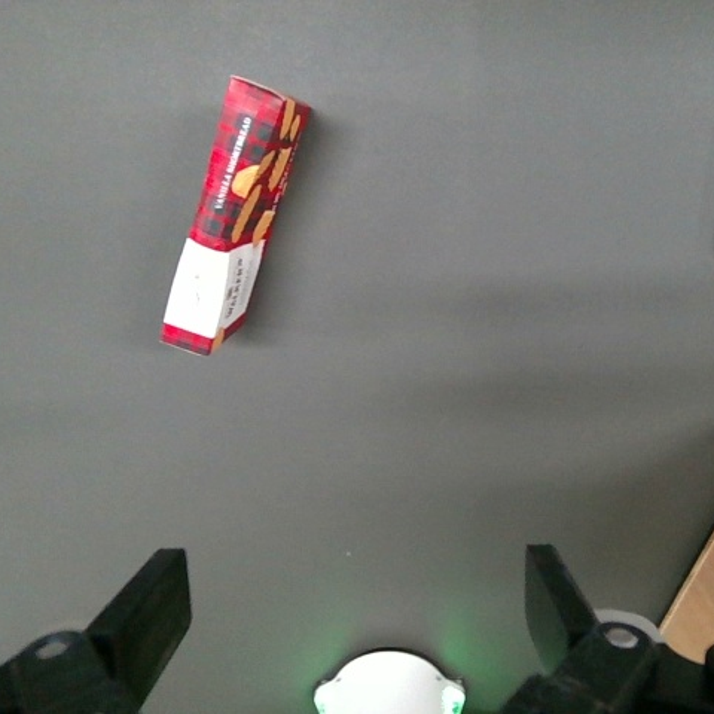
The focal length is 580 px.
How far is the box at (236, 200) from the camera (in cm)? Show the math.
True size ≈ 20.9 cm
Opposite edges: (189, 349), (271, 91)
Apparent size = √((271 − 189)² + (349 − 91)²) = 271 px
Depth = focal length × true size ÷ apparent size = 580 × 20.9 ÷ 271 = 44.7 cm
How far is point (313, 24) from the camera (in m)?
0.462
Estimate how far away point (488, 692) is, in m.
0.713
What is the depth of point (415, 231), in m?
0.521
